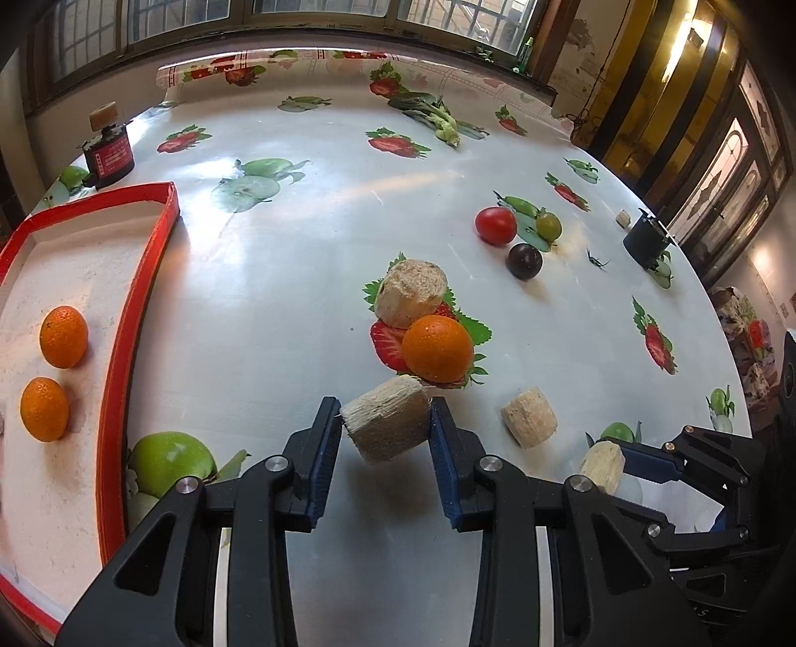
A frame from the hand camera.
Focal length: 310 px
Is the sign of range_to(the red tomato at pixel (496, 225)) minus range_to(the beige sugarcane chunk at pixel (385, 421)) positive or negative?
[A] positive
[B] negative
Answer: A
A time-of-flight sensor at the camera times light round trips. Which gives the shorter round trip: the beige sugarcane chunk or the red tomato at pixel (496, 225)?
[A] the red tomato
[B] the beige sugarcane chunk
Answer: B
